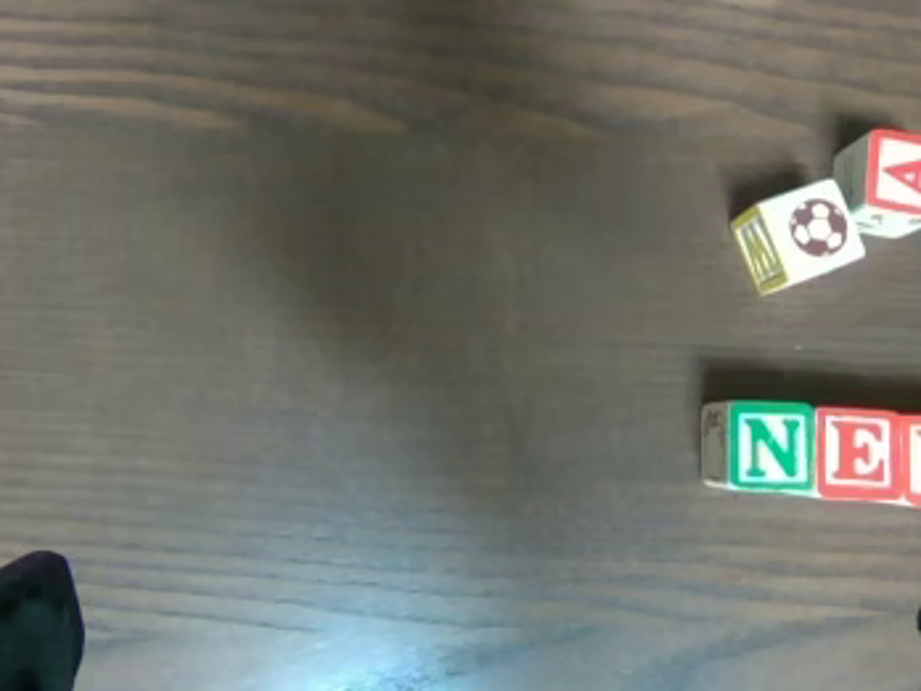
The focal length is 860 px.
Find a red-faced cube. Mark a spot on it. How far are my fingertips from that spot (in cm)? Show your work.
Where the fingertips would meet: at (485, 605), depth ≈ 9.5 cm
Red-faced cube: at (895, 165), depth ≈ 30.5 cm
Ahead = object depth - fingertip depth = 30.5 - 9.5 = 21.0 cm
Right of the fingertips ≈ 14.4 cm
Down from the fingertips ≈ -8.2 cm
Straight-line distance = sqrt(ahead^2 + right^2 + down^2) = sqrt(21.0^2 + 14.4^2 + (-8.2)^2) = 26.8 cm
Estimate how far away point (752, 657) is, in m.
0.303
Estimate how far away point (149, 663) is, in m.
0.288
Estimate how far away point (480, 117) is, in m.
0.329
